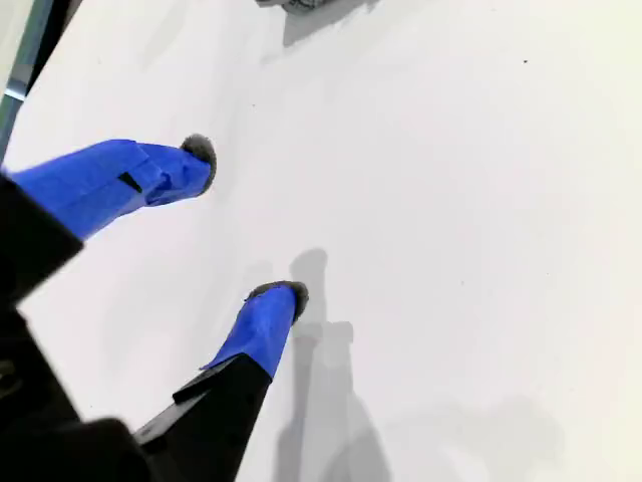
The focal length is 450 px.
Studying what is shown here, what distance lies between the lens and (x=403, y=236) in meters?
0.150

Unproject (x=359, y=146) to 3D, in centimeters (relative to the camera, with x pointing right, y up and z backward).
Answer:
(1.3, 3.6, -17.1)

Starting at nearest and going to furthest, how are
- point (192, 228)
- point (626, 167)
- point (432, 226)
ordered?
point (626, 167), point (432, 226), point (192, 228)

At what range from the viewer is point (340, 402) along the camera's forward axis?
0.154 m

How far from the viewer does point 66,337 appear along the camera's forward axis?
33.2cm

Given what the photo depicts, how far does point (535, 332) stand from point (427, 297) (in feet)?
0.107

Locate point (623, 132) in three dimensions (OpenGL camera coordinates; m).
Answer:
(0.071, 0.026, -0.109)

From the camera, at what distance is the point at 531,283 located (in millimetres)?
117

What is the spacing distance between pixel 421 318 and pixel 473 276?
0.068 feet

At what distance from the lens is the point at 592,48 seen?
4.56 inches

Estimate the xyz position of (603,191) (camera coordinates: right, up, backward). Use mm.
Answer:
(67, 12, -109)

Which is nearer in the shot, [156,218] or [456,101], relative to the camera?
[456,101]

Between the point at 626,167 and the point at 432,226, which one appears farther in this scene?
the point at 432,226

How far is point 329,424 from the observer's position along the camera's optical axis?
6.11 inches

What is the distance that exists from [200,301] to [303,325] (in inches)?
3.02

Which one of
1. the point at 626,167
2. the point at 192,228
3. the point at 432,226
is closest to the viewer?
the point at 626,167

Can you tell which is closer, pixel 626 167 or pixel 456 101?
pixel 626 167

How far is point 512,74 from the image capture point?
131 millimetres

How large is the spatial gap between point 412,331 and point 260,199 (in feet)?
0.338

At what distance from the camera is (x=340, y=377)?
6.14 inches

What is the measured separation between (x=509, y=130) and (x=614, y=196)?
3.5 centimetres

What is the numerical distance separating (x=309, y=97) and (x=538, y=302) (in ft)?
0.441

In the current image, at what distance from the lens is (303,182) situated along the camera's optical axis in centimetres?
19.1
